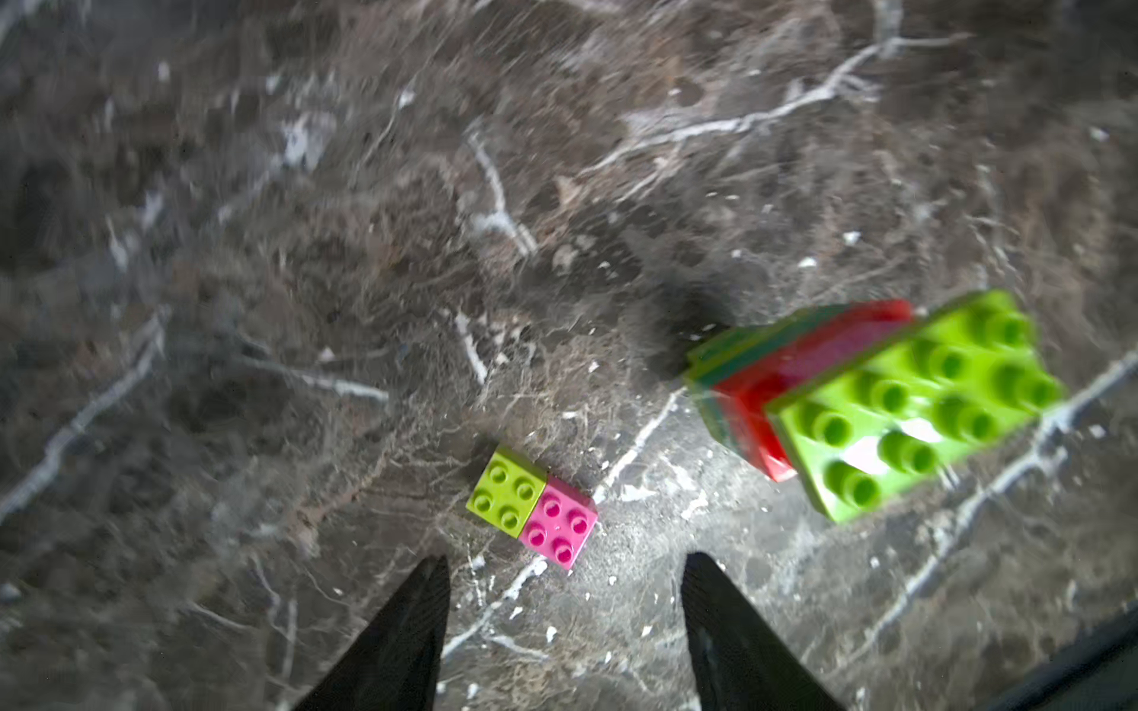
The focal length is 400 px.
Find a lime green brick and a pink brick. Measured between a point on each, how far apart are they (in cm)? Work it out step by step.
Lime green brick: at (954, 383), depth ≈ 9.6 cm
Pink brick: at (559, 527), depth ≈ 20.8 cm
Difference across the image ≈ 12.4 cm
Depth difference = 20.8 − 9.6 = 11.2 cm
Total distance = √(difference across the image² + depth difference²) = √(12.4² + 11.2²) = 16.7 cm
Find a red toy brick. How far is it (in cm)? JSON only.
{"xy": [827, 346], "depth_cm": 12.7}
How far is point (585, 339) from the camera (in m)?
0.226
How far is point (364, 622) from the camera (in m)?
0.227
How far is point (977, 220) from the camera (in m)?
0.227
